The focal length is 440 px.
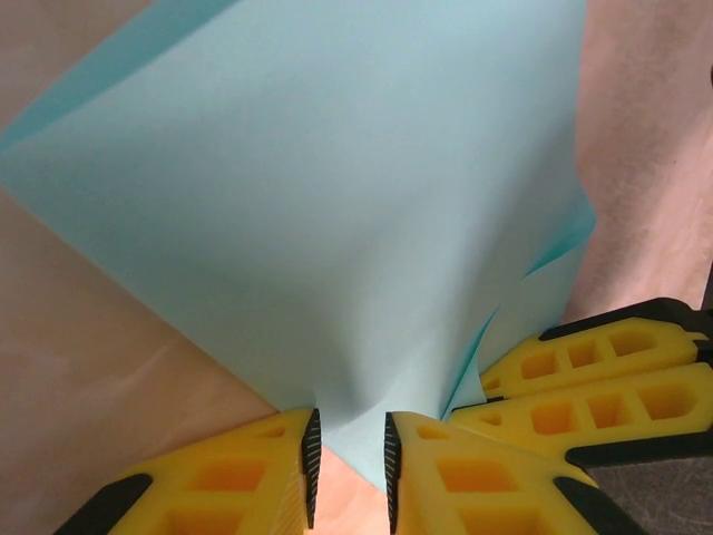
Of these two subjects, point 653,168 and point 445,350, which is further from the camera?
point 653,168

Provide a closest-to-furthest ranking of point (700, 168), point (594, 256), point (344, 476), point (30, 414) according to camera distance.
point (30, 414)
point (344, 476)
point (594, 256)
point (700, 168)

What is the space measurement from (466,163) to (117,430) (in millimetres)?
83

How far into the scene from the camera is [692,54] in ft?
0.463

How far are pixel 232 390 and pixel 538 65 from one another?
0.095 m

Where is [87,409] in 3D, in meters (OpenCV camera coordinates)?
(-0.039, 0.021, 0.065)

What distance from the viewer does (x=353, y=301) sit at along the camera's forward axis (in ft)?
0.293

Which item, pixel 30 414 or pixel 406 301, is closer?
pixel 30 414

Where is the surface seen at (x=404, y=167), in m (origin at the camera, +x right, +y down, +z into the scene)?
(0.011, -0.020, 0.085)

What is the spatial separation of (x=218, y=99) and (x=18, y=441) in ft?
0.181

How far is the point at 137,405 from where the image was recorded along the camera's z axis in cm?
6.9

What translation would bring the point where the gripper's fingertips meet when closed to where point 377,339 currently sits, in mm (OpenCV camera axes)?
(5, -19, 4)

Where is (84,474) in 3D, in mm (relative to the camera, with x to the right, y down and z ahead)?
(-41, 32, 68)

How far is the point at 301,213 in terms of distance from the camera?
0.075 meters

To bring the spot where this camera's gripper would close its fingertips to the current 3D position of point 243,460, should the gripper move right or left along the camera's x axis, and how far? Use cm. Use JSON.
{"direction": "left", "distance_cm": 1.8}

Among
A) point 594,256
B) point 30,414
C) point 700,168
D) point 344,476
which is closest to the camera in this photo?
point 30,414

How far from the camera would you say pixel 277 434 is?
0.079 meters

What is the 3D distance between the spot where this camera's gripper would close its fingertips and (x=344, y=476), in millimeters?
22

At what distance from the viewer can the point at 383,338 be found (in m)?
0.099

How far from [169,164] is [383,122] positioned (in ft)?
0.125

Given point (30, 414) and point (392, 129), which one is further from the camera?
point (392, 129)

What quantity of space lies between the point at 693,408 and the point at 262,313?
9.0 centimetres

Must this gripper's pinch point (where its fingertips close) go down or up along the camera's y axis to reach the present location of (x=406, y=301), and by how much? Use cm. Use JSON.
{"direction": "up", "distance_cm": 2.7}

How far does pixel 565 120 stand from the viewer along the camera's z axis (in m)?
0.112

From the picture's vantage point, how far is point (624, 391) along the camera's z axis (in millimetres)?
100

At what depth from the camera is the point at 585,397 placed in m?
0.104
